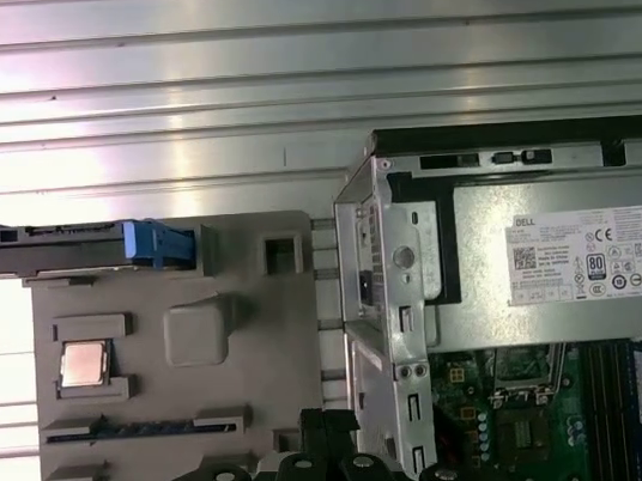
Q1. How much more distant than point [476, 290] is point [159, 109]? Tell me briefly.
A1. Measured from the camera, point [159, 109] sits behind point [476, 290] by 15.3 centimetres.

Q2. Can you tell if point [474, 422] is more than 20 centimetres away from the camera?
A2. Yes.

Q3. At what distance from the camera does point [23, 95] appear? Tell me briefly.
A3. The camera sees point [23, 95] at a depth of 36.9 centimetres.

